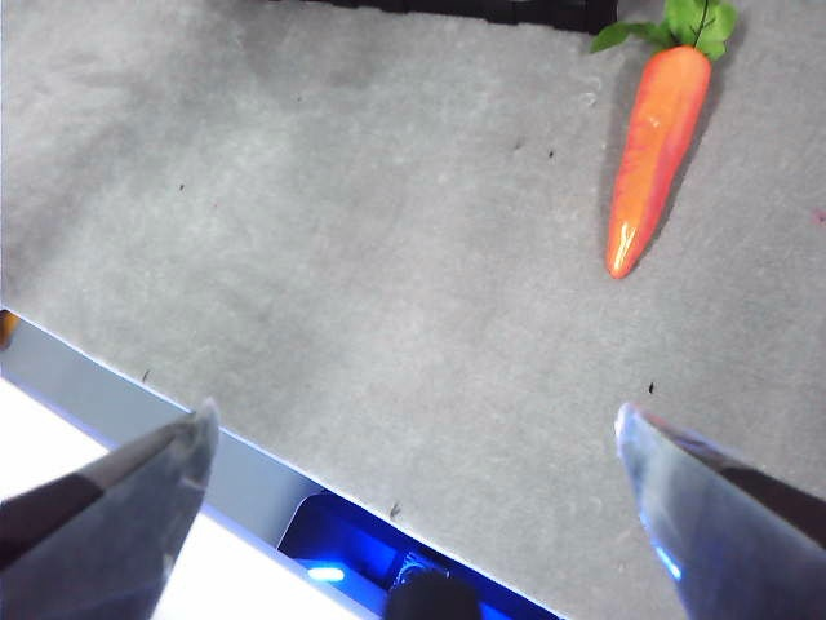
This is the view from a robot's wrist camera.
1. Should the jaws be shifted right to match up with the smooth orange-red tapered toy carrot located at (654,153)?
Yes
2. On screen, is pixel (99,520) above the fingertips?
No.
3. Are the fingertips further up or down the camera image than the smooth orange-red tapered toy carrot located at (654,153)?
In the camera image, the fingertips appear further down.
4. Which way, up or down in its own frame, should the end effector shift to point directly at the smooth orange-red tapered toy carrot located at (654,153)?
In the tool frame, the vertical direction toward the smooth orange-red tapered toy carrot located at (654,153) is up.
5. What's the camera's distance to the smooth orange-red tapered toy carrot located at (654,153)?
The smooth orange-red tapered toy carrot located at (654,153) sits 13.1 inches from the camera.
